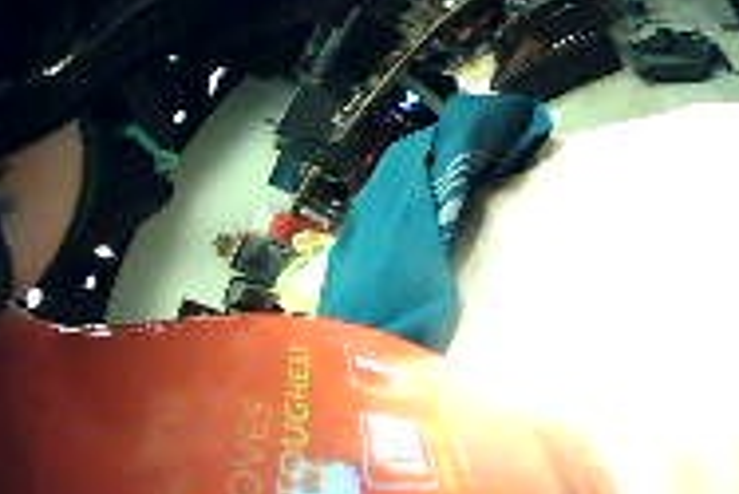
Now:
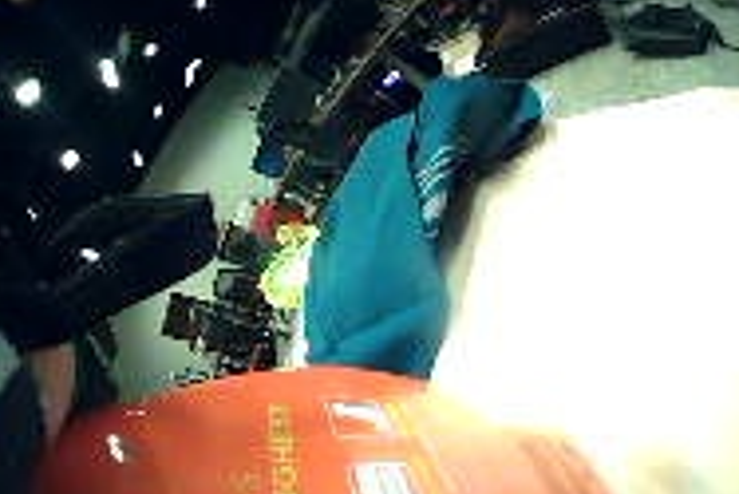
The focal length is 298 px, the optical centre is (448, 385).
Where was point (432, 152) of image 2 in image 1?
[449, 160]
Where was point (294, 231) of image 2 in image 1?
[310, 239]
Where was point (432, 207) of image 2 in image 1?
[447, 212]
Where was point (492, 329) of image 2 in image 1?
[500, 325]
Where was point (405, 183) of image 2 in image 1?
[422, 189]
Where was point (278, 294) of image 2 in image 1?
[292, 297]
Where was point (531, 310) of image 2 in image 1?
[539, 304]
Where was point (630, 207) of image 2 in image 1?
[631, 208]
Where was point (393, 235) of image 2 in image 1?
[409, 236]
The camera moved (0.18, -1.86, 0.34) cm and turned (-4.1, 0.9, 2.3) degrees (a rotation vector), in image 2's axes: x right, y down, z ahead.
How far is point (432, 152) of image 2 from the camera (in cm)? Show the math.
Match in image 1: (449, 160)
Lens distortion: too large to triangulate
Estimated depth ≈ 16.6 cm
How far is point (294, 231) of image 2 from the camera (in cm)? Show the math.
Match in image 1: (310, 239)
Lens distortion: too large to triangulate
Estimated depth ≈ 42.6 cm
